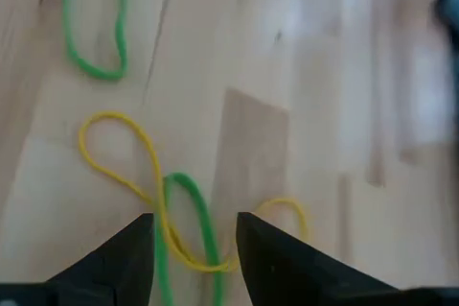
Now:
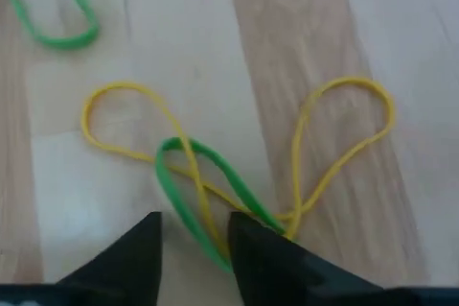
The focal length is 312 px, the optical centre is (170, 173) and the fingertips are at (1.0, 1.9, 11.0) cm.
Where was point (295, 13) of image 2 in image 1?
[256, 134]
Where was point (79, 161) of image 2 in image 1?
[65, 169]
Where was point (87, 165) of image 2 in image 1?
[72, 175]
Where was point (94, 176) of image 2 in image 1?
[75, 188]
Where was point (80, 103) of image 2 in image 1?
[85, 117]
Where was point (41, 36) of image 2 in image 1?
[75, 53]
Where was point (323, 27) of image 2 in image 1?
[268, 153]
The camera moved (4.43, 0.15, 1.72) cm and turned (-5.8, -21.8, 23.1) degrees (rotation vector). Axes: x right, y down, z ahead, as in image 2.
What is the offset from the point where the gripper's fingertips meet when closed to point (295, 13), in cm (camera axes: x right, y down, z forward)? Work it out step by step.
Same point in image 1: (256, 134)
Lens distortion: small
Corrected for the turn = (256, 134) rotated by (5.8, 21.8, -23.1) degrees = (371, 26)
Shift in x = 371 − 295 = 76 px
Pixels from centre = 371 − 170 = 201 px
Depth = (focal length × move right − pixels from centre × move ahead) / shift = (312 × 4.43 − 201 × 1.72) / 76 = (1382.16 − 345.72) / 76 = 1036.44 / 76 = 13.6 cm
Right of the camera = (x − centre x) × depth / focal length = (295 − 170) × 13.6 / 312 = 5.4 cm
Down from the camera = (y − centre y) × depth / focal length = (13 − 173) × 13.6 / 312 = -7.0 cm
Offset = (right, down, depth) − fingertips = (5.4, -7.0, 13.6) − (1.0, 1.9, 11.0) = (4.4, -8.9, 2.6) cm
Between the fingers? no
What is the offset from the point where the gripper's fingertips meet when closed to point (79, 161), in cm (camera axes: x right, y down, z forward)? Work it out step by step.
Same point in image 1: (65, 169)
Lens distortion: small
Corrected for the turn = (65, 169) rotated by (5.8, 21.8, -23.1) degrees = (185, 155)
Shift in x = 185 − 79 = 106 px
Pixels from centre = 185 − 170 = 15 px
Depth = (focal length × move right − pixels from centre × move ahead) / shift = (312 × 4.43 − 15 × 1.72) / 106 = (1382.16 − 25.8) / 106 = 1356.36 / 106 = 12.8 cm
Right of the camera = (x − centre x) × depth / focal length = (79 − 170) × 12.8 / 312 = -3.7 cm
Down from the camera = (y − centre y) × depth / focal length = (161 − 173) × 12.8 / 312 = -0.5 cm
Offset = (right, down, depth) − fingertips = (-3.7, -0.5, 12.8) − (1.0, 1.9, 11.0) = (-4.7, -2.4, 1.8) cm
Between the fingers? no
